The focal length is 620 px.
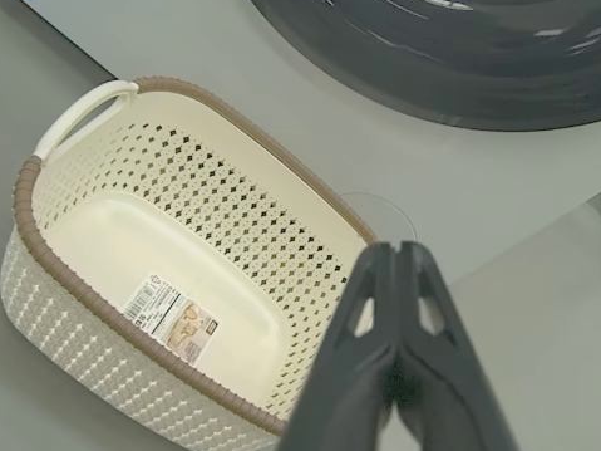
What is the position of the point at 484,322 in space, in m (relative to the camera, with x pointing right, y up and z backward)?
(0.250, -0.132, -0.814)

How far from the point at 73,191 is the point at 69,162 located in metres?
0.060

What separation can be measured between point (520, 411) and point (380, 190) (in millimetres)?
375

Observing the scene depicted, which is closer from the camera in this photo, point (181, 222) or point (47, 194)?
point (47, 194)

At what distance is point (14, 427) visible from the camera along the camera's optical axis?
0.454 meters

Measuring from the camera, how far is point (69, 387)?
1.590ft

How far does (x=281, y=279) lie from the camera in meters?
0.600

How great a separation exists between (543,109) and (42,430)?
42.4 centimetres

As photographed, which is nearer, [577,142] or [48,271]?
[48,271]

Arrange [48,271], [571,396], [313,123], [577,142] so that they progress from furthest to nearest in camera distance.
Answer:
[571,396], [313,123], [577,142], [48,271]

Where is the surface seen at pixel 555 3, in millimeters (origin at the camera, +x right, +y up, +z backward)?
(189, 165, -421)

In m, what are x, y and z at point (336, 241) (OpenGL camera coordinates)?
(0.035, -0.015, -0.562)

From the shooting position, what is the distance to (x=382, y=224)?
0.618 metres

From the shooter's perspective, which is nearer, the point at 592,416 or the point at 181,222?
the point at 181,222

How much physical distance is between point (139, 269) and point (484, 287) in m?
0.505

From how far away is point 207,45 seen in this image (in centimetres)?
56.3

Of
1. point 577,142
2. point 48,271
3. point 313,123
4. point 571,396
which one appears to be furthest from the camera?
point 571,396

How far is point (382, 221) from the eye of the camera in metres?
0.616

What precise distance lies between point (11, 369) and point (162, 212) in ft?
0.600

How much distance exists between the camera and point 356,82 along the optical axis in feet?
1.579

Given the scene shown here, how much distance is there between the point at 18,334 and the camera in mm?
490

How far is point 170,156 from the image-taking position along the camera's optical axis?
0.562 m

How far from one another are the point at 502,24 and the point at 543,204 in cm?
17.8
